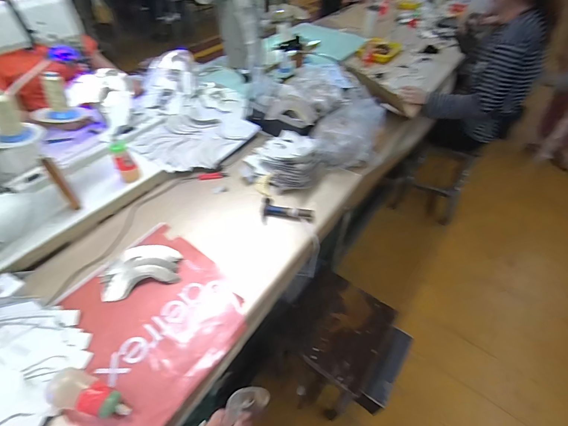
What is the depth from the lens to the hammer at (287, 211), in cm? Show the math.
Opposite edges: (261, 209), (313, 211)
Physical size parallel to the image plane ≈ 16.4 cm
Apparent size = √((313 − 261)² + (211 − 209)²) = 52 px
Focal length ≈ 290 px
Distance = focal length × physical size ÷ apparent size = 290 × 16.4 ÷ 52 = 91.5 cm
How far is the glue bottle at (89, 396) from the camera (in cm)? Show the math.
Opposite edges: (46, 393), (131, 410)
Physical size parallel to the image plane ≈ 16.6 cm
Apparent size = √((131 − 46)² + (410 − 393)²) = 87 px
Distance = focal length × physical size ÷ apparent size = 290 × 16.6 ÷ 87 = 55.3 cm
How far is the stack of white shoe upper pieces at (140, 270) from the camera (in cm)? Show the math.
Opposite edges: (100, 281), (182, 255)
Physical size parallel to the image plane ≈ 22.6 cm
Apparent size = √((182 − 100)² + (281 − 255)²) = 86 px
Distance = focal length × physical size ÷ apparent size = 290 × 22.6 ÷ 86 = 76.2 cm
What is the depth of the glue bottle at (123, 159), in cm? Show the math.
Opposite edges: (113, 141), (135, 181)
Physical size parallel to the image plane ≈ 14.3 cm
Apparent size = √((135 − 113)² + (181 − 141)²) = 46 px
Distance = focal length × physical size ÷ apparent size = 290 × 14.3 ÷ 46 = 90.2 cm
